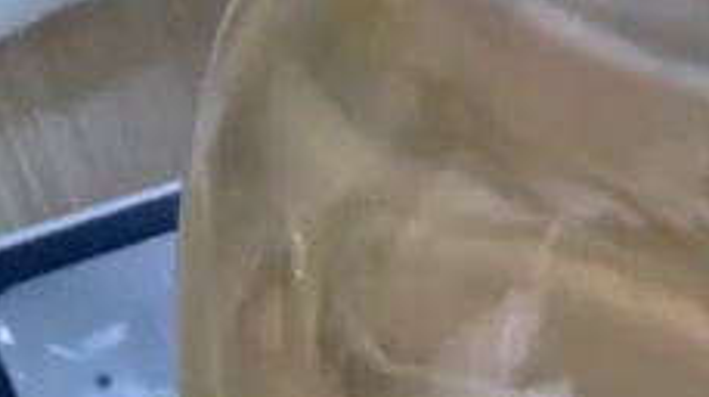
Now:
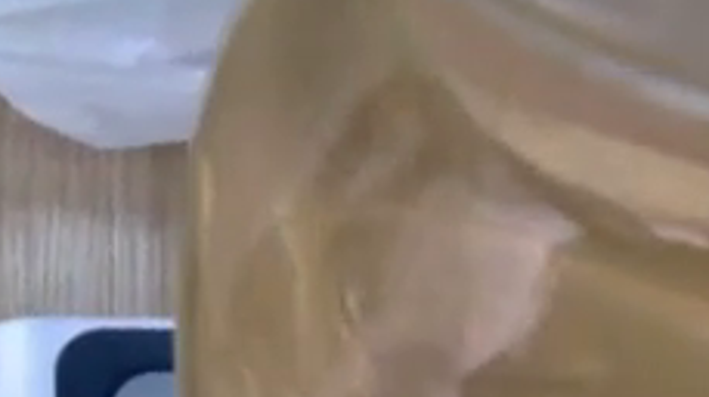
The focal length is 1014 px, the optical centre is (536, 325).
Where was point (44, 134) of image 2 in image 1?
out of view
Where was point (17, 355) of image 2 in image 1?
out of view
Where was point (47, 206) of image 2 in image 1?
out of view
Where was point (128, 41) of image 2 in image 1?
out of view
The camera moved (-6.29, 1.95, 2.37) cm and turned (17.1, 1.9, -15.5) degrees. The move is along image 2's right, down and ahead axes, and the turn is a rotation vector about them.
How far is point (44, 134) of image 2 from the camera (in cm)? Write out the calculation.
In image 1: out of view, so can't triangulate
Depth by eye ≈ 30.6 cm
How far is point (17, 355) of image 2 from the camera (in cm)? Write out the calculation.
In image 1: out of view, so can't triangulate
Depth by eye ≈ 23.6 cm
